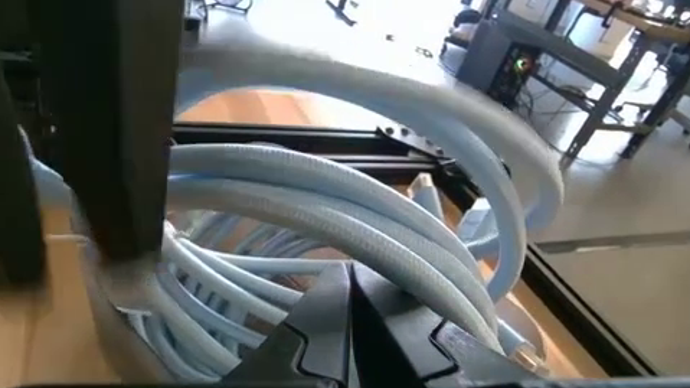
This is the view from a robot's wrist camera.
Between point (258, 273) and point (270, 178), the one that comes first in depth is point (270, 178).
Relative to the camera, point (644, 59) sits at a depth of three hundred four centimetres.
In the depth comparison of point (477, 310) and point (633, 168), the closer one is point (477, 310).
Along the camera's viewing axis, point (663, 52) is two hundred ninety-nine centimetres out.
